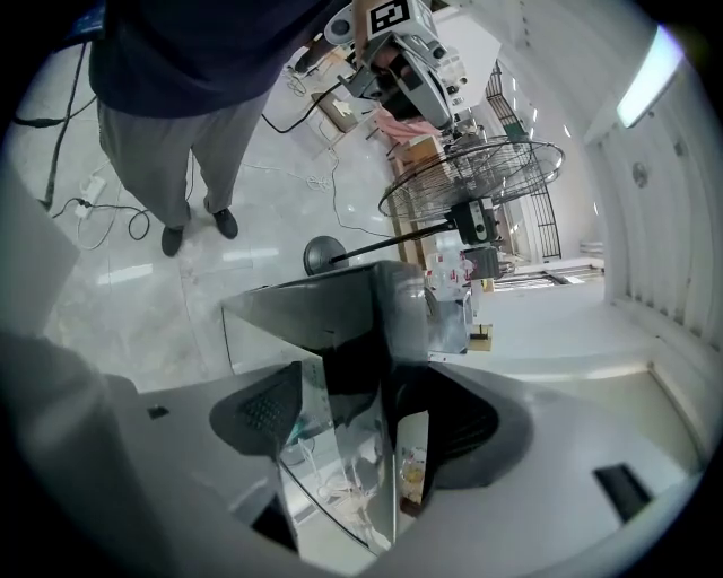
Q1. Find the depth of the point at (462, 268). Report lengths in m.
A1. 2.14 m.

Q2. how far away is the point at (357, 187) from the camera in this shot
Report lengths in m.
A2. 1.70 m.

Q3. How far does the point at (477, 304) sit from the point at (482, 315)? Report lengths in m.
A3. 0.47 m.

